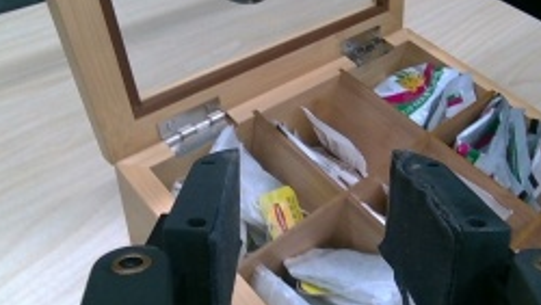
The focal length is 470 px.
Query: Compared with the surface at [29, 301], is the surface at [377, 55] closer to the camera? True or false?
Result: false
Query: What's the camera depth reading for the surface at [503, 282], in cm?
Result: 7.4
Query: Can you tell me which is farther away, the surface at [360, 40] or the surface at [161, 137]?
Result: surface at [360, 40]
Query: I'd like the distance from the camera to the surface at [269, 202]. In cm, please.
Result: 22.9
